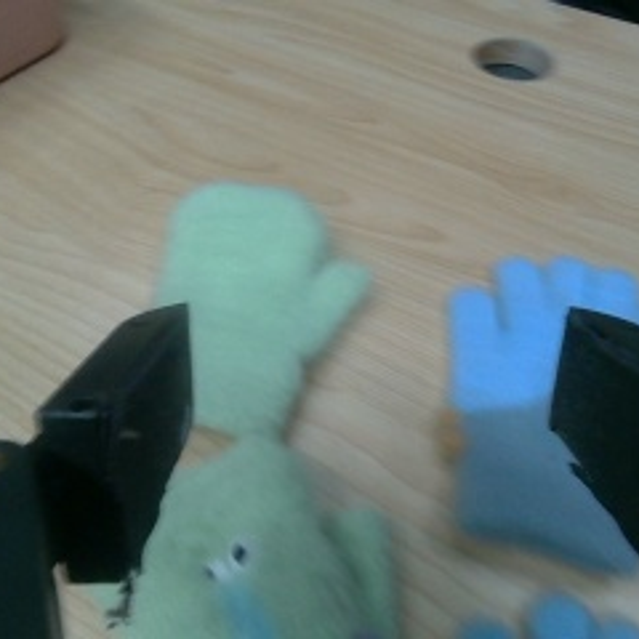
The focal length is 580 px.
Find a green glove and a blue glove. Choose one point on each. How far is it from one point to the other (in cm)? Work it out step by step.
Green glove: at (251, 270), depth ≈ 22.8 cm
Blue glove: at (531, 507), depth ≈ 17.5 cm
Difference in the image plane ≈ 11.9 cm
Depth difference = 22.8 − 17.5 = 5.3 cm
Distance = √(difference in the image plane² + depth difference²) = √(11.9² + 5.3²) = 13.0 cm
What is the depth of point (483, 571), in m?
0.18
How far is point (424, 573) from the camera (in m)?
0.18
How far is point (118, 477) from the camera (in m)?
0.07
